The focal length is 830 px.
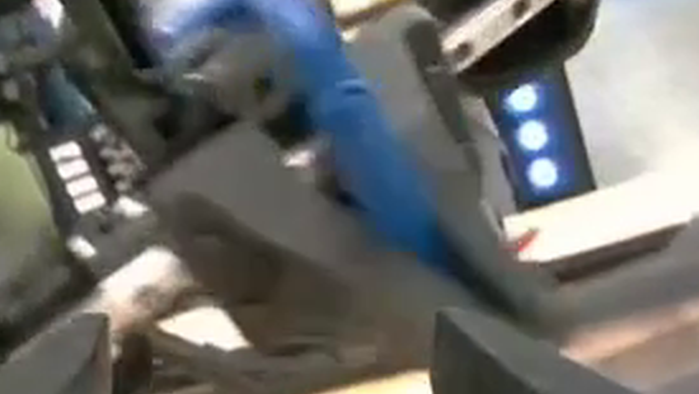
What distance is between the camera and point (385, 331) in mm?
170

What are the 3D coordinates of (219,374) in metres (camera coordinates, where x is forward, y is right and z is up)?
(0.652, -0.105, -0.142)

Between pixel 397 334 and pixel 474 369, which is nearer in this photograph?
pixel 474 369

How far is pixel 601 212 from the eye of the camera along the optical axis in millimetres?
769

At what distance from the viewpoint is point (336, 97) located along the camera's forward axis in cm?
16.0

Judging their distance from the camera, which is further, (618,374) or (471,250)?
(618,374)

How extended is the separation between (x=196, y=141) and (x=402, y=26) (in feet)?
0.173

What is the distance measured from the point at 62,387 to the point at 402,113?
11.1cm

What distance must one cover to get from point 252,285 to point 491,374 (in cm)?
9.9

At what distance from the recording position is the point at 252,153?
0.573 ft

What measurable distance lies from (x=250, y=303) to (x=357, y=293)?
1.32 inches

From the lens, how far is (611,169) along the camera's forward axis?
2623 mm

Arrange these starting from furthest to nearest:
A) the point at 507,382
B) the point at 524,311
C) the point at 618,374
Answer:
the point at 618,374 > the point at 524,311 > the point at 507,382

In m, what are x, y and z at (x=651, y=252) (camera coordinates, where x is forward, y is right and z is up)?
(0.668, 0.223, -0.043)

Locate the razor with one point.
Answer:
(346, 146)

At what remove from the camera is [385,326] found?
0.168m

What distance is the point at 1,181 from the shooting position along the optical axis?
1.859 m

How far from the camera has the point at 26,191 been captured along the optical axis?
1861 millimetres
